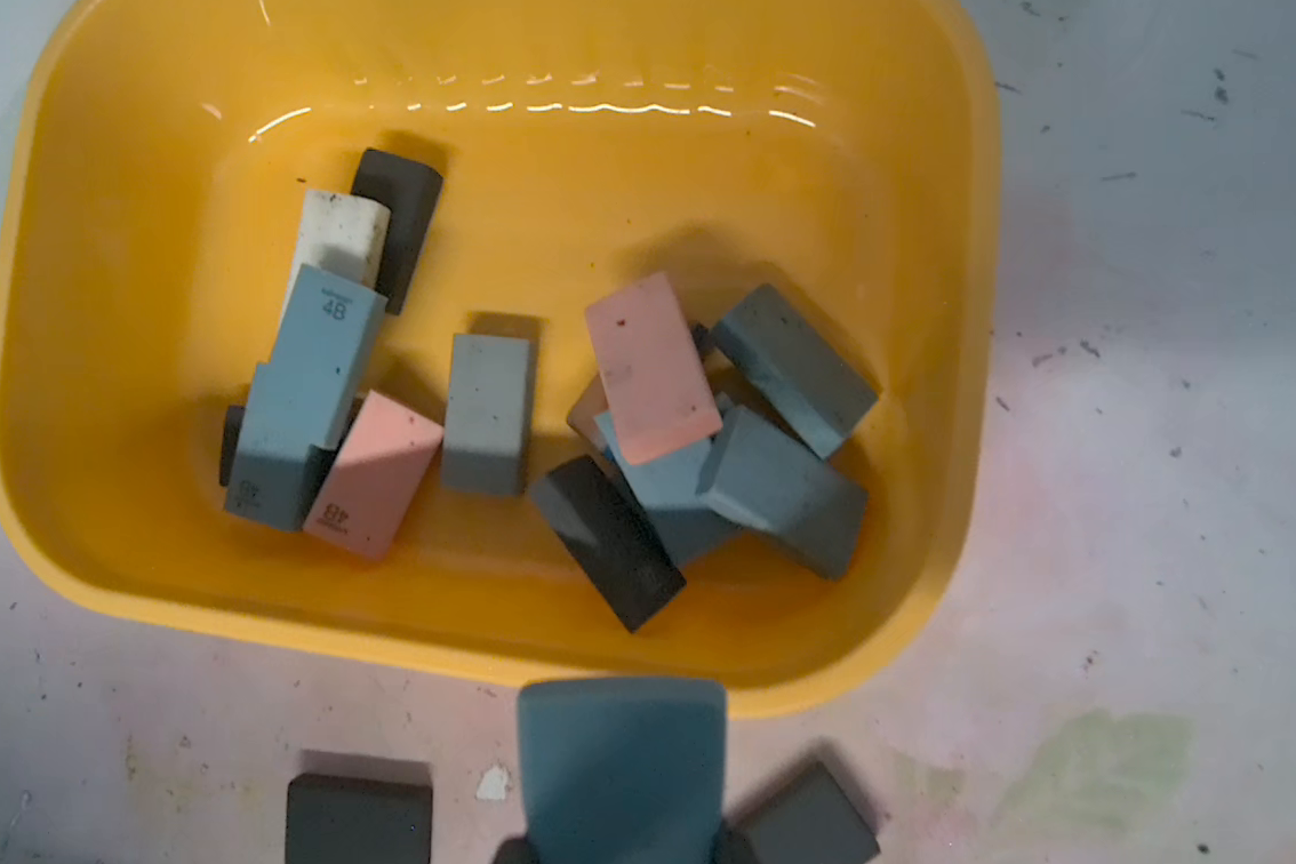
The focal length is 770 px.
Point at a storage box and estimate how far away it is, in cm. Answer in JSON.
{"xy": [116, 106], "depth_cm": 22.3}
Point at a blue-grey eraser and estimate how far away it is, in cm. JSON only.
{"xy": [622, 783], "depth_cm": 8.5}
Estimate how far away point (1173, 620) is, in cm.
20.5
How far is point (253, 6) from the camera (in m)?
0.214
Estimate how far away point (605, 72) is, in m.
0.228
